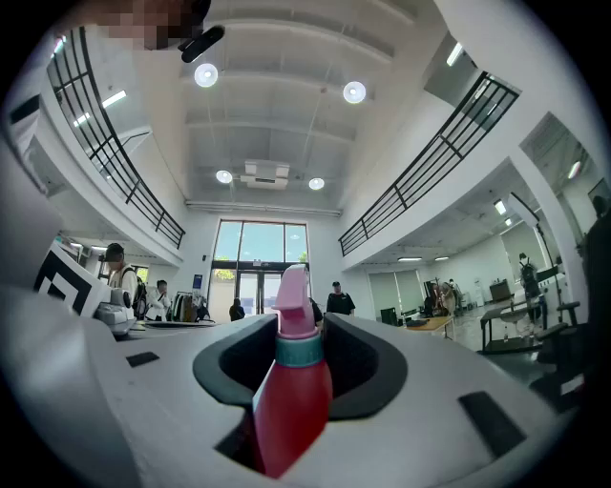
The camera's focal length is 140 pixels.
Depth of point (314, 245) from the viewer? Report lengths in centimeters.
446.9 centimeters
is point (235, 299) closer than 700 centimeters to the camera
Yes
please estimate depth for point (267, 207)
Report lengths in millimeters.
4242 millimeters
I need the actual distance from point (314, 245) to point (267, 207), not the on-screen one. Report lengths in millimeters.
1855 millimeters
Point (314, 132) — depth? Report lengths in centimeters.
318.8 centimeters
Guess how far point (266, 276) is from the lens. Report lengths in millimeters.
3968 millimeters
